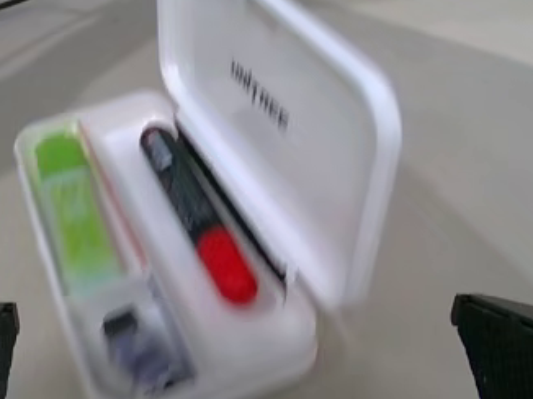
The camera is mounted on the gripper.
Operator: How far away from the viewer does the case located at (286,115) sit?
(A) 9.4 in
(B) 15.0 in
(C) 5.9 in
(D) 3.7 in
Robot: A
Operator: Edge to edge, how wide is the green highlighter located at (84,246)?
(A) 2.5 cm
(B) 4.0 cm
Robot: A
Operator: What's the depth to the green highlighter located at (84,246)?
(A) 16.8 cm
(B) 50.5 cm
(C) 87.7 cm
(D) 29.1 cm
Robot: D
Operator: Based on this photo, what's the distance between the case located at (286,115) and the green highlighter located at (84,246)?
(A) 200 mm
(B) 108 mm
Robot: B
